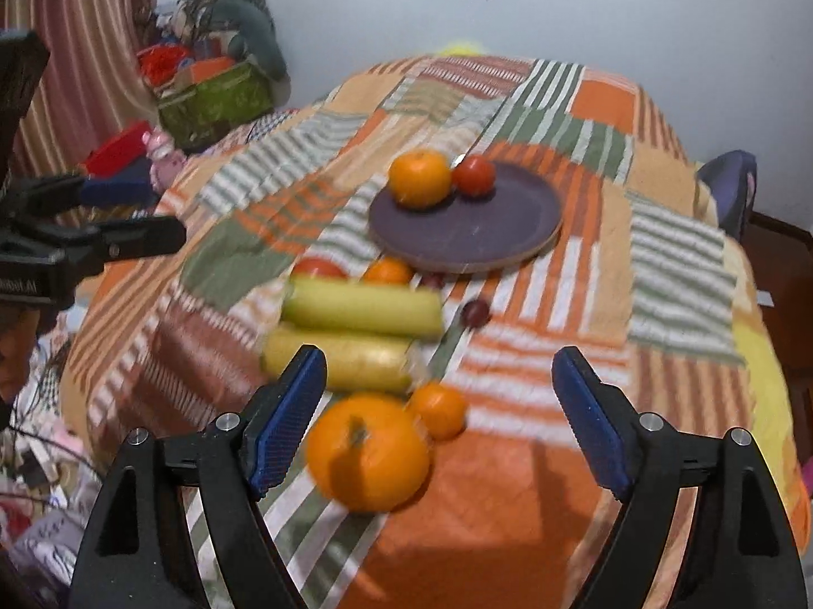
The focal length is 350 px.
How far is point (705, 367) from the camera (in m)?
0.20
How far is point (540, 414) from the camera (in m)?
0.19
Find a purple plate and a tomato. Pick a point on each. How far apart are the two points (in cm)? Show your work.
Purple plate: at (492, 228), depth ≈ 32.7 cm
Tomato: at (474, 177), depth ≈ 34.4 cm
Gap in the image plane ≈ 5.7 cm
Depth gap = 34.4 − 32.7 = 1.7 cm
Straight-line distance = √(gap in the image plane² + depth gap²) = √(5.7² + 1.7²) = 5.9 cm
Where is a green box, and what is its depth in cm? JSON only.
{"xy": [215, 103], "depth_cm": 114.8}
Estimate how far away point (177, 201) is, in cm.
35.8
